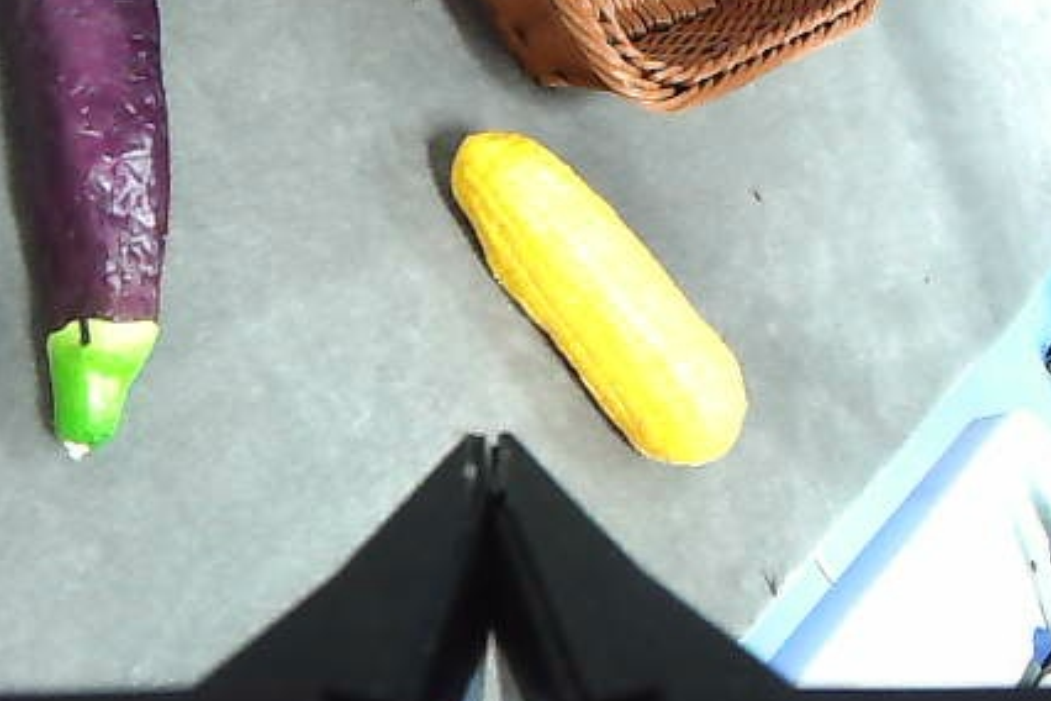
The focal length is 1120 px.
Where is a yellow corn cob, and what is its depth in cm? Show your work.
Location: (563, 255)
Endpoints: (468, 138), (725, 450)
Span in the image = √((725 − 468)² + (450 − 138)²) = 404 px
Physical span ≈ 13.2 cm
Distance = focal length × physical span ÷ span in the image = 1120 × 13.2 ÷ 404 = 36.6 cm
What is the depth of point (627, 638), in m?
0.09
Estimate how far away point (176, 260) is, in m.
0.30
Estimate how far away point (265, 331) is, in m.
0.31
